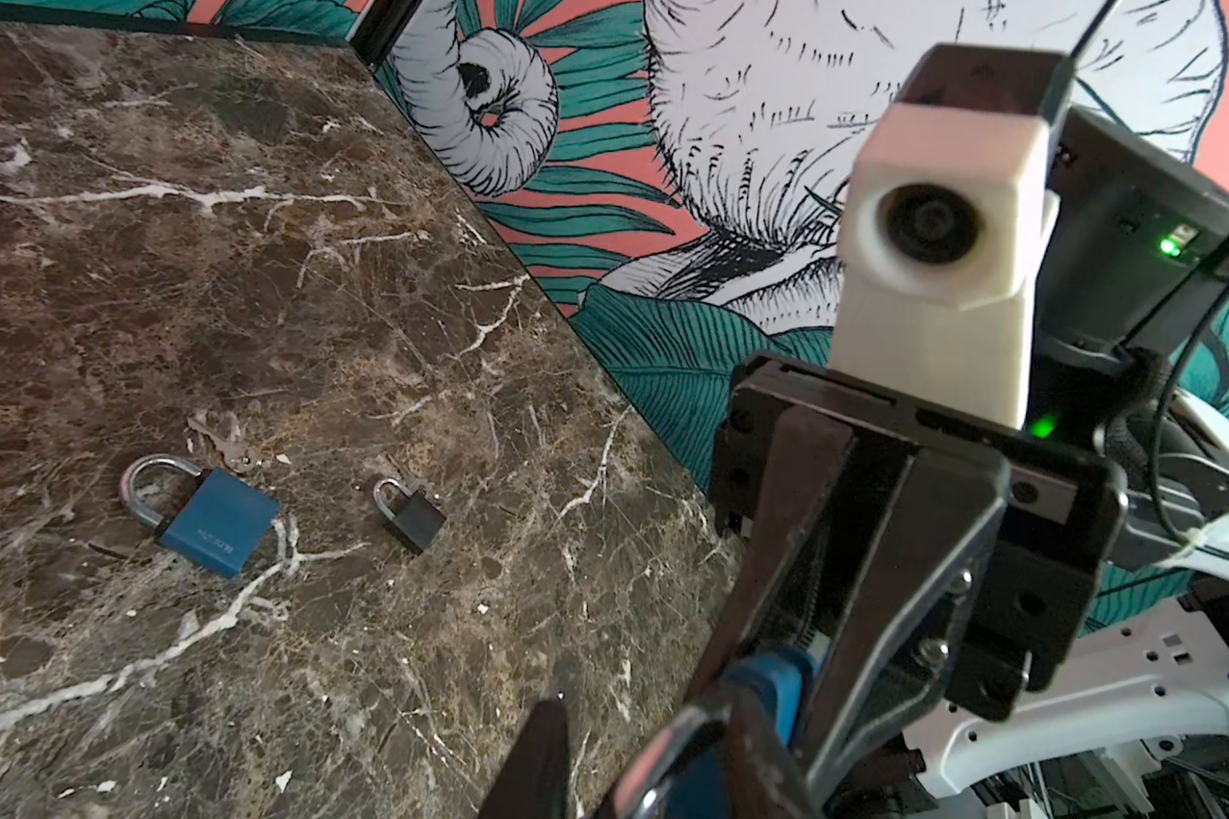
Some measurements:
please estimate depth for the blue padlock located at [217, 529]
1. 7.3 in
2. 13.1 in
2. 13.1 in
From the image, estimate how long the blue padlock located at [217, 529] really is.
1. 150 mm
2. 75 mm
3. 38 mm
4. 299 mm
2. 75 mm
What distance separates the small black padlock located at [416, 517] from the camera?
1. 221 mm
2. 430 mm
2. 430 mm
